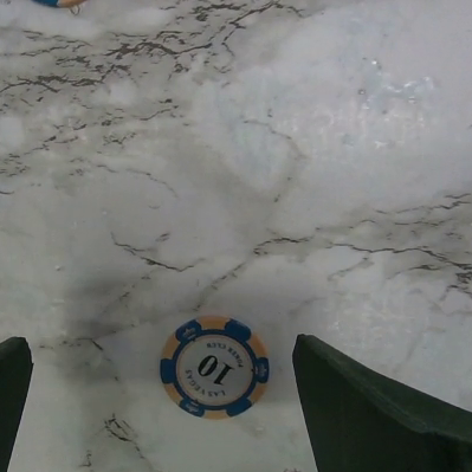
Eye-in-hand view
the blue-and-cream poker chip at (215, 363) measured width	1.6 inches
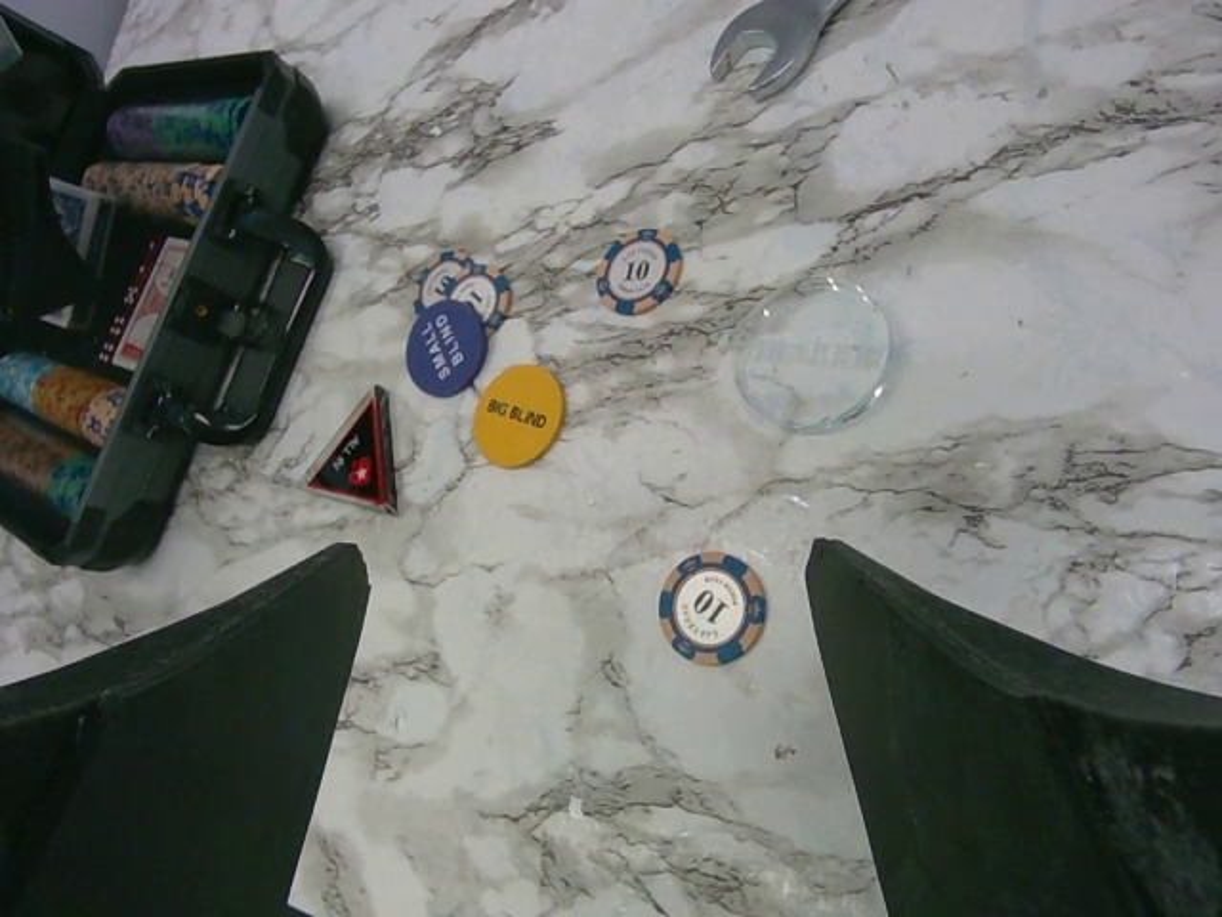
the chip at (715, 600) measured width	1.6 inches
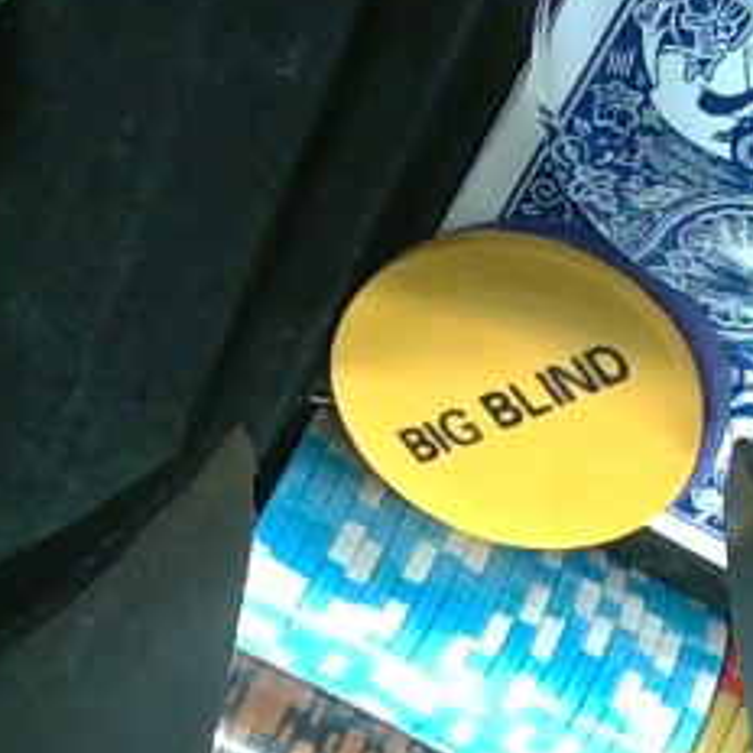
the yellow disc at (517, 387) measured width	1.8 inches
